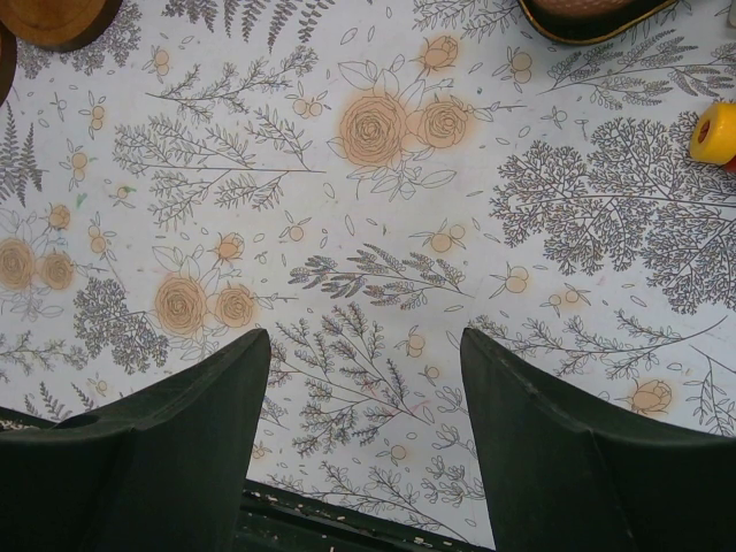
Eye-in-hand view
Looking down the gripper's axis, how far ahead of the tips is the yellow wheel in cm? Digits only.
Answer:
10
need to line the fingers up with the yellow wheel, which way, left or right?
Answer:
right
